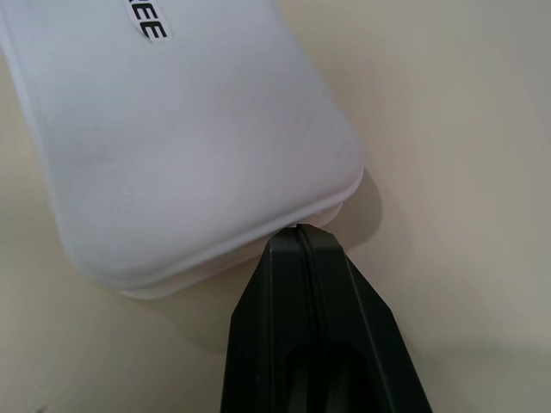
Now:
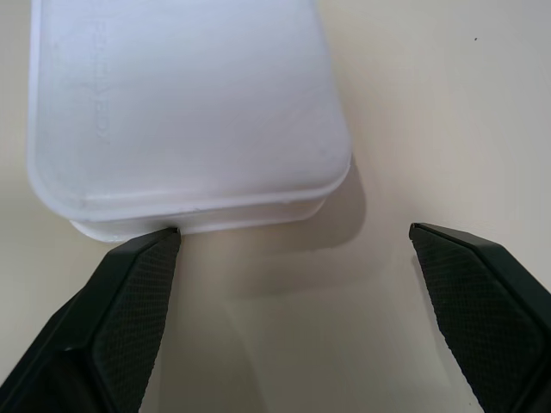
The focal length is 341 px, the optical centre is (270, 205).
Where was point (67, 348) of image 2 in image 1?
on the gripper
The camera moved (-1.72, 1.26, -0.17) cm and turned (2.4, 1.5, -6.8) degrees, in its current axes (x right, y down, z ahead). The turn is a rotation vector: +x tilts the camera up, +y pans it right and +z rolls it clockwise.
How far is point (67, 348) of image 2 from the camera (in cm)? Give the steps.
Match in image 1: it moves with the camera, so can't triangulate
Depth by eye ≈ 5.4 cm
